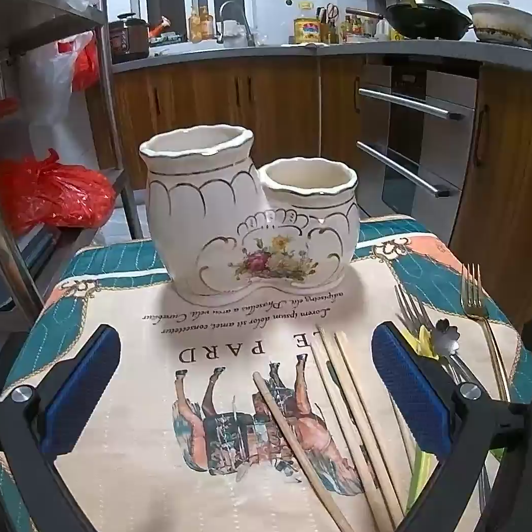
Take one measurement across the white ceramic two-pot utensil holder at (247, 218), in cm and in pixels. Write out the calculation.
Physical span: about 15.6 cm
Opposite edges: (148, 223), (355, 199)
Span in pixels = sqrt((355 - 148)^2 + (223 - 199)^2) = 208 px
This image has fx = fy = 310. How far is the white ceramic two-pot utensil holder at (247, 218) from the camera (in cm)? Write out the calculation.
Distance = focal length * physical span / span in pixels = 310 * 15.6 / 208 = 23.2 cm
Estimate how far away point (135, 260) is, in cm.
31.2
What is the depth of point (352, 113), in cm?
115.9
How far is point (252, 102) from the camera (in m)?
1.455
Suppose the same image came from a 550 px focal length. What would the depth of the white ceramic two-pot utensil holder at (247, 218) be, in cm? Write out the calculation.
Distance = focal length * physical span / span in pixels = 550 * 15.6 / 208 = 41.2 cm
